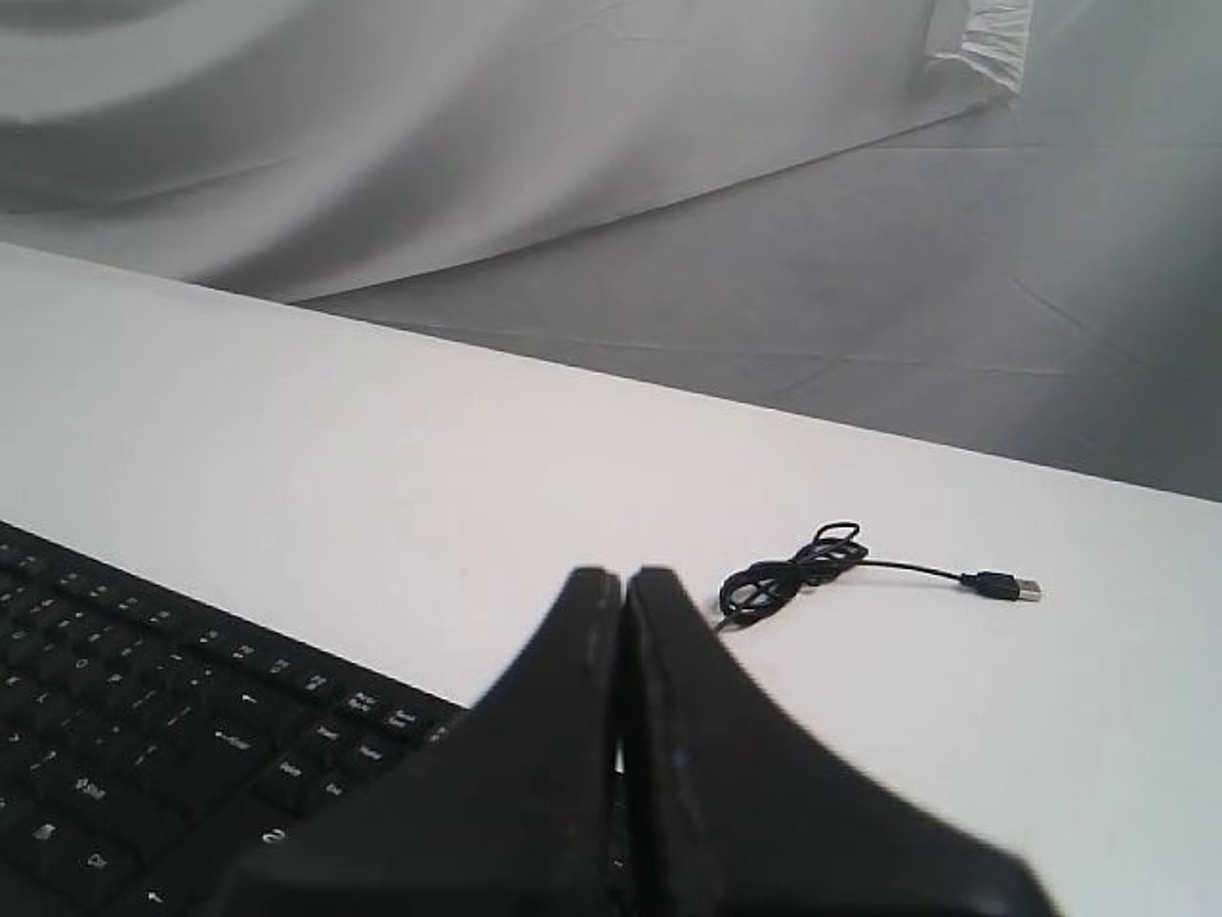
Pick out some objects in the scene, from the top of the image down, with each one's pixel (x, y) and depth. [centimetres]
gray fabric sheet: [281, 149]; 105.7 cm
gray fabric sheet: [1037, 277]; 84.3 cm
black USB cable: [758, 591]; 44.9 cm
black keyboard: [151, 736]; 34.6 cm

